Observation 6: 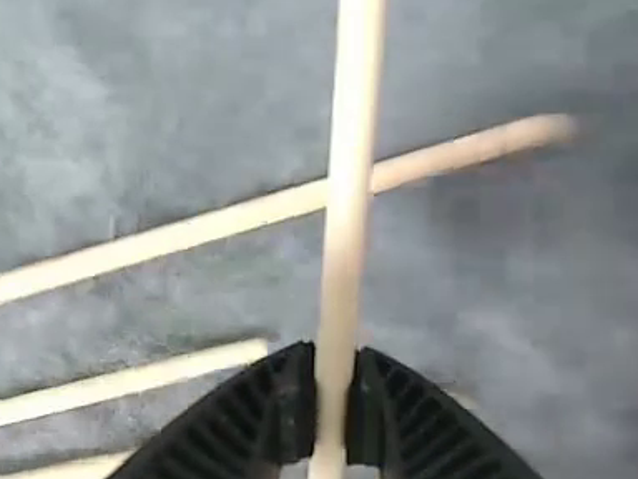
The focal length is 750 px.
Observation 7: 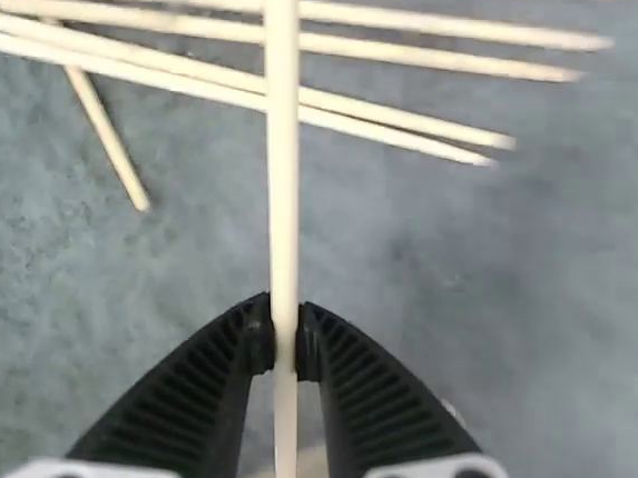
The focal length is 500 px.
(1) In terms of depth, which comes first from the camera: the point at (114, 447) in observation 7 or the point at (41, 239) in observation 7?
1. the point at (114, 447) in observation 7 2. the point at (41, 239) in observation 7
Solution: 1. the point at (114, 447) in observation 7
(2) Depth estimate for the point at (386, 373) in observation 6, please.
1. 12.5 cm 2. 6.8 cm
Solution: 1. 12.5 cm
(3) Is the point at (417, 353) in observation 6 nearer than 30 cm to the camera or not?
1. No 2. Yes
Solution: 2. Yes
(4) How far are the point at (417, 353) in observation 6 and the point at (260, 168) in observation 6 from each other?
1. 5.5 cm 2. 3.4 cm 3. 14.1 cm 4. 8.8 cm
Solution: 1. 5.5 cm
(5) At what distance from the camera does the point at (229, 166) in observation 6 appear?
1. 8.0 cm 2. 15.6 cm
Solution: 2. 15.6 cm
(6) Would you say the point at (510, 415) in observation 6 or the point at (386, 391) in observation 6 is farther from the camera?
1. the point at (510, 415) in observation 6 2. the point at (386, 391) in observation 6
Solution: 1. the point at (510, 415) in observation 6
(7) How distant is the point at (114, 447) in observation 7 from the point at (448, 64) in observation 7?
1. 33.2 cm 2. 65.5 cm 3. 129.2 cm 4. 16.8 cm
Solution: 4. 16.8 cm
